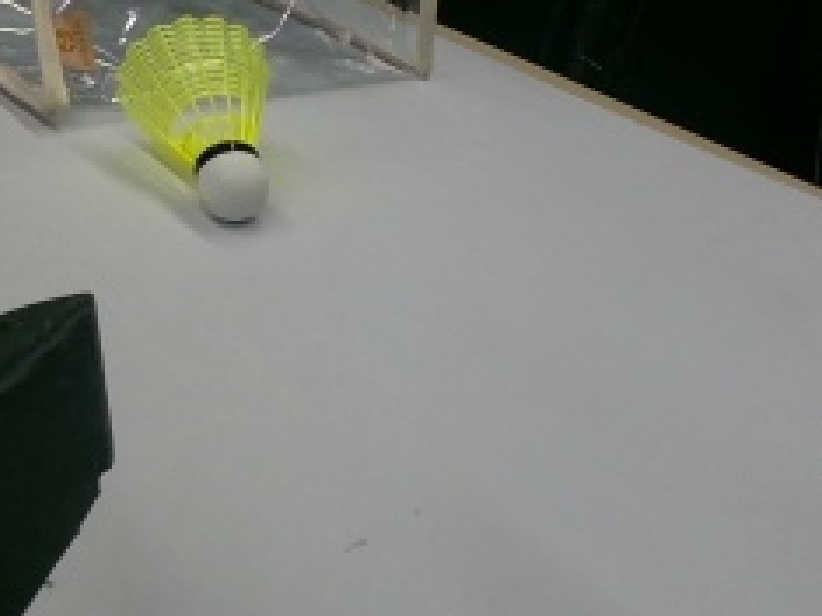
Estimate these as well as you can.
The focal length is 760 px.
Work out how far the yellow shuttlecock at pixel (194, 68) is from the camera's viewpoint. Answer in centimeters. The camera is 30.0 centimeters from the yellow shuttlecock at pixel (194, 68).
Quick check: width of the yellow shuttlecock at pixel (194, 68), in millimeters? I'd put it at 53 millimeters.
